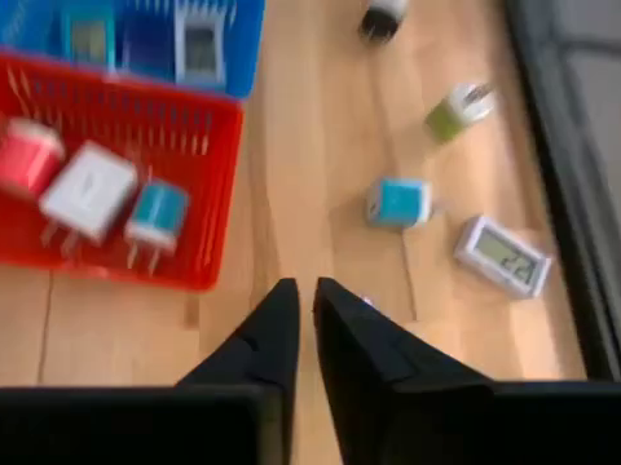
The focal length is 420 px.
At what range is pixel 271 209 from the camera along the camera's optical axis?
28.9 cm

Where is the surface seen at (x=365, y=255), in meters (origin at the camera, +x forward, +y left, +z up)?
(0.299, -0.037, -0.016)

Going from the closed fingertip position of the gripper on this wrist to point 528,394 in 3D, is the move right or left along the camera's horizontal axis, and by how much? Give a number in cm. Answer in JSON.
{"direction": "right", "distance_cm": 1.7}

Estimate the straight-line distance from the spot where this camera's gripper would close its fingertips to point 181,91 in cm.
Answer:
17.2

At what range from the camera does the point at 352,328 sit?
78 millimetres

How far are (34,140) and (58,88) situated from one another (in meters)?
0.033

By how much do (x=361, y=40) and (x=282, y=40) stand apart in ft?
0.224

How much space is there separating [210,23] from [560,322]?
1.106ft

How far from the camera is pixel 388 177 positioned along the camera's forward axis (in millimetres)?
323

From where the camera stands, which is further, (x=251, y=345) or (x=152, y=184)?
(x=152, y=184)

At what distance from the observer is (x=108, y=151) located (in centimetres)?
26.4

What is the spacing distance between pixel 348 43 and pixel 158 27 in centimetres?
15.2

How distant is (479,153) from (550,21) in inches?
6.50

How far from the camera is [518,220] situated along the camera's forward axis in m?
0.344

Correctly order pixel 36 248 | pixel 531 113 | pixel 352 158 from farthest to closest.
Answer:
1. pixel 531 113
2. pixel 352 158
3. pixel 36 248

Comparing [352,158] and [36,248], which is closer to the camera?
[36,248]

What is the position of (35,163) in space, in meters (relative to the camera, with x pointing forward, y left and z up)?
(0.223, 0.154, 0.039)

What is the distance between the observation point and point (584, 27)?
47.2 centimetres

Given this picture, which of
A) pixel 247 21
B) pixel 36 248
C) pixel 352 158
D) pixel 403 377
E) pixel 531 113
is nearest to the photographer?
pixel 403 377

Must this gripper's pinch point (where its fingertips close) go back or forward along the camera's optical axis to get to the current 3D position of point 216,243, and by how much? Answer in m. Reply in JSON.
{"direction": "forward", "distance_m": 0.106}

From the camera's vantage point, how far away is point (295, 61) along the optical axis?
0.331 m

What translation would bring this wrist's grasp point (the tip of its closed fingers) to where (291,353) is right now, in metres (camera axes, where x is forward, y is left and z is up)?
(-0.037, 0.004, -0.003)

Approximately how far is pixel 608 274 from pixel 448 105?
0.175 meters

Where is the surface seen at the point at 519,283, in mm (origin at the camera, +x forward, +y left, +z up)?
(309, -145, -36)

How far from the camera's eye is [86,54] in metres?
0.266

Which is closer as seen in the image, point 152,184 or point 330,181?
point 152,184

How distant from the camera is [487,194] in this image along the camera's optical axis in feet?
1.124
